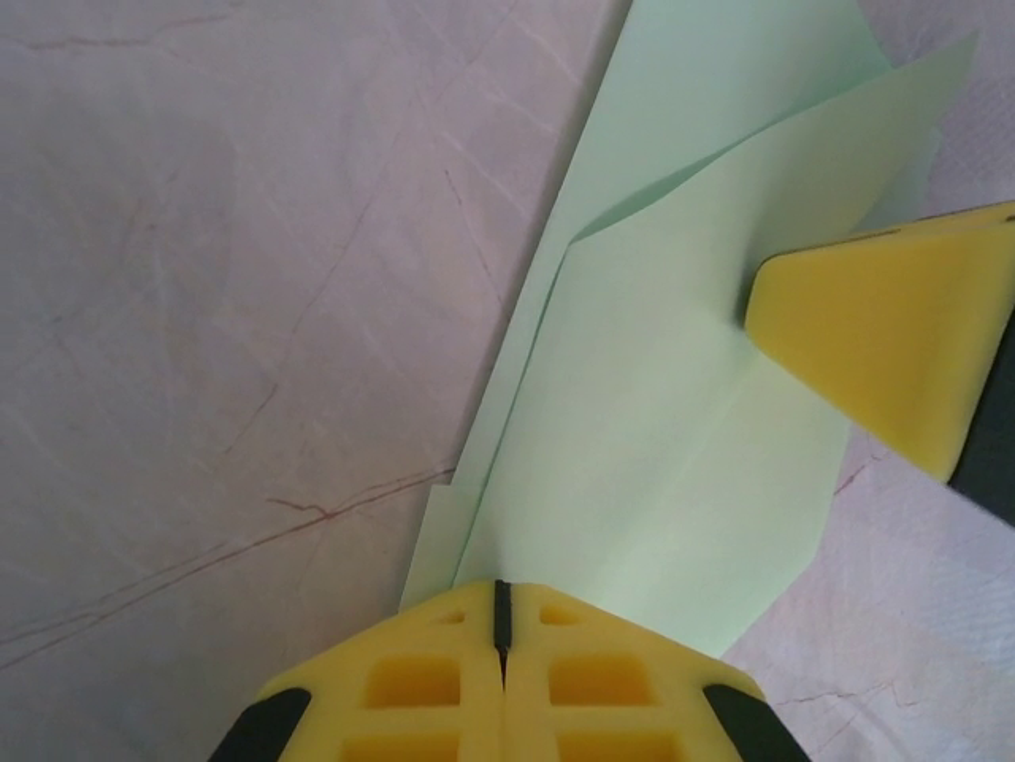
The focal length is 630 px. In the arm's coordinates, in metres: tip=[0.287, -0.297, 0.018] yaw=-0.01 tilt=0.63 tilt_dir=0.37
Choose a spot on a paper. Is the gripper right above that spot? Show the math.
Paper: at (654, 126)
Where the gripper would land: (493, 609)
Gap right in the image ≈ 0.027 m
Gap up in the image ≈ 0.071 m
Image right, in the arm's axes = (cos(yaw), sin(yaw)) = (cos(-0.01), sin(-0.01)) = (1.000, -0.010)
Image up, in the arm's axes = (-sin(yaw), cos(yaw)) = (0.010, 1.000)
Move = gap right * image right + gap up * image up = 0.027 * (1.000, -0.010) + 0.071 * (0.010, 1.000) = (0.028, 0.071) m
Goal = tip + move = (0.287, -0.297) + (0.028, 0.071) = (0.315, -0.226) m
Distance to move = sqrt(0.028^2 + 0.071^2) = 0.076 m
Lined up (within 0.02 m)? 0.076 >= 0.02, so no
